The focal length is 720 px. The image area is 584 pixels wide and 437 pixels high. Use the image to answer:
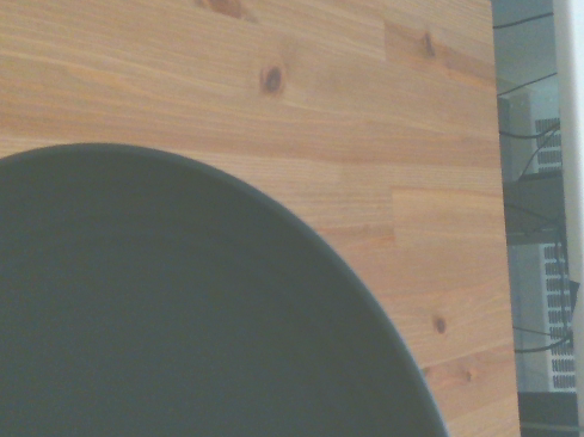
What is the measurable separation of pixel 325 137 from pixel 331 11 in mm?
89

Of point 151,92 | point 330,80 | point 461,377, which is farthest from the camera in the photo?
point 461,377

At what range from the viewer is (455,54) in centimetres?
62.2

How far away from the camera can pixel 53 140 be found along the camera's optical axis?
0.332 m

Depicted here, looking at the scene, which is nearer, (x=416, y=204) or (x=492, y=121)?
(x=416, y=204)

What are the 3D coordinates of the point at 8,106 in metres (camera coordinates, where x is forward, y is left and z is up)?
(0.318, 0.122, 0.048)

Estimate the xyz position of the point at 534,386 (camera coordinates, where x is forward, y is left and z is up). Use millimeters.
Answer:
(2193, -740, -513)

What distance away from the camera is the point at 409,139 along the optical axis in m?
0.556

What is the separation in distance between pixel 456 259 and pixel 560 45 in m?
0.345

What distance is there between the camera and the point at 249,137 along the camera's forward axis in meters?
0.425

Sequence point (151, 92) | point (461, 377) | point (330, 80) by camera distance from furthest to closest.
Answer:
point (461, 377), point (330, 80), point (151, 92)

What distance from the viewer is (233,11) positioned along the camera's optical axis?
1.391ft

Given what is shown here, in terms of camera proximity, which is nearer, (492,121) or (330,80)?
(330,80)

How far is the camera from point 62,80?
0.338m

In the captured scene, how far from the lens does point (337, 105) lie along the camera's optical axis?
0.491 metres

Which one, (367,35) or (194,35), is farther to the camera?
(367,35)

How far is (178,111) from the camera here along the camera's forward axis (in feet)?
1.271

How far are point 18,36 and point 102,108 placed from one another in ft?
0.159

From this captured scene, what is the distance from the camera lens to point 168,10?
0.388 m

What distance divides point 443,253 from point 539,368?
178.8cm

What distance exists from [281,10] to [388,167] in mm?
143

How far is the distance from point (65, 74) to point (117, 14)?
46 mm

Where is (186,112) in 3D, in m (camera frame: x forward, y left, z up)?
(0.392, 0.056, 0.057)
